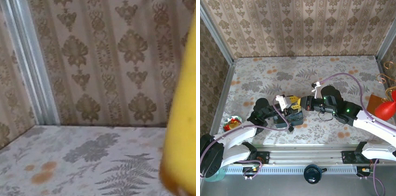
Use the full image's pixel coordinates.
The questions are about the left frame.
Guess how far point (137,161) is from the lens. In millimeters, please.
Around 629 millimeters
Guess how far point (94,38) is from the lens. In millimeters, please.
Around 811 millimeters
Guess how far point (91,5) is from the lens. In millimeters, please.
Around 787 millimeters
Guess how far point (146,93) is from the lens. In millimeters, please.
Around 797 millimeters
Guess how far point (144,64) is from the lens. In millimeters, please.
Around 775 millimeters
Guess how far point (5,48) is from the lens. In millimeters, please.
Around 853 millimeters
